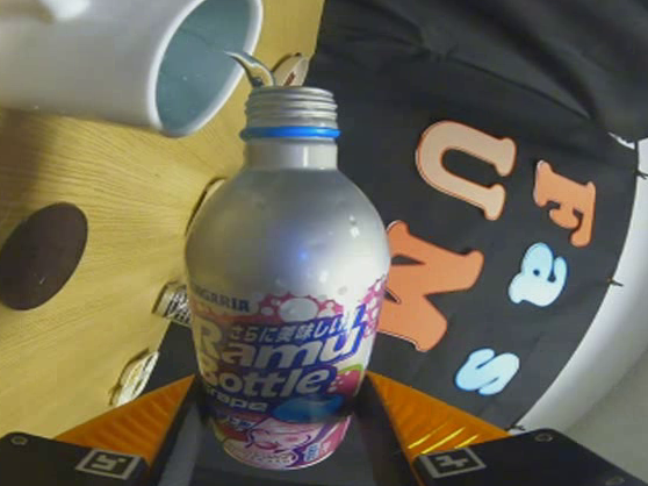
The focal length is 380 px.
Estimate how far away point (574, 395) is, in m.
0.89
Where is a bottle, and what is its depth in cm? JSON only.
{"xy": [285, 248], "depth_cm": 9.2}
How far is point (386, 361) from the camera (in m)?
0.85
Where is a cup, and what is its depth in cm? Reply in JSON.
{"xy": [99, 41], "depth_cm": 9.0}
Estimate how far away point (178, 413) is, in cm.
11.0
